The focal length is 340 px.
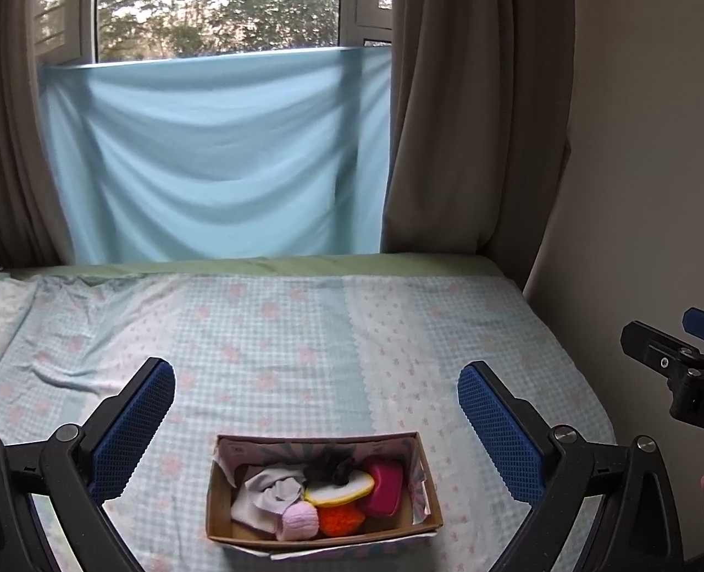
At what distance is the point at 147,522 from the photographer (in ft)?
1.238

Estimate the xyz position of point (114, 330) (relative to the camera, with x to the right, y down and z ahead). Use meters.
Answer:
(-0.591, 0.122, 0.694)

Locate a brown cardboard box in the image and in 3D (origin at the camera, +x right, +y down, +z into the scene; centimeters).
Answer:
[420,471], at (11.1, 28.6, 45.9)

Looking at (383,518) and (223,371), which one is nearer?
(383,518)

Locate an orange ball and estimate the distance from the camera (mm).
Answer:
(341,521), 403 mm

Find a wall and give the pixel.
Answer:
(648,149)

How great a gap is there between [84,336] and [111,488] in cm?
85.6

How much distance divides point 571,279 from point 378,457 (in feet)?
2.687

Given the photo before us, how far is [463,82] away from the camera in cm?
74.7

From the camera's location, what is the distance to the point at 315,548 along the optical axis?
1.126 ft

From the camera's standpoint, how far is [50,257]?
870 mm

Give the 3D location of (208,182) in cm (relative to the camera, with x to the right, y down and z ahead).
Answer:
(-48.0, -34.8, 102.8)

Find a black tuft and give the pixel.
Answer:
(329, 468)

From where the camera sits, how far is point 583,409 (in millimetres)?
609

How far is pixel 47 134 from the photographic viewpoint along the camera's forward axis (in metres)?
0.715

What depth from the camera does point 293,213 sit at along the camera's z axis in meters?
1.164

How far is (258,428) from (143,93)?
1.026 m

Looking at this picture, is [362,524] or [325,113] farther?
[325,113]

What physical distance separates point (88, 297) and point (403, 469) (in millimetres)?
930

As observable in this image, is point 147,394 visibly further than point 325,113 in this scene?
No

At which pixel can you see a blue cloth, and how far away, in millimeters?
(219, 166), 1003 millimeters

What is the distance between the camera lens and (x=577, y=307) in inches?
34.89

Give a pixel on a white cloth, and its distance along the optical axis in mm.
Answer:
[263,499], 415 mm
